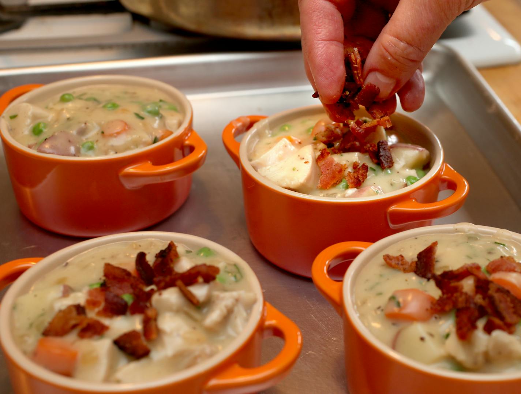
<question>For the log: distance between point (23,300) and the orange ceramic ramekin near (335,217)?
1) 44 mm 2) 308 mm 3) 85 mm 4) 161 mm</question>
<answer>4)</answer>
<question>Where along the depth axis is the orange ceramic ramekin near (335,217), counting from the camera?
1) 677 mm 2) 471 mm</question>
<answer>2)</answer>
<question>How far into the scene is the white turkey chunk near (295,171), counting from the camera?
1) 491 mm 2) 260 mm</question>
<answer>1)</answer>
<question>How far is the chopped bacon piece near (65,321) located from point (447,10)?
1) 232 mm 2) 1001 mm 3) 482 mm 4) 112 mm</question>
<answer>1)</answer>
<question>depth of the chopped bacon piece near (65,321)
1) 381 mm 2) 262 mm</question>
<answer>1)</answer>
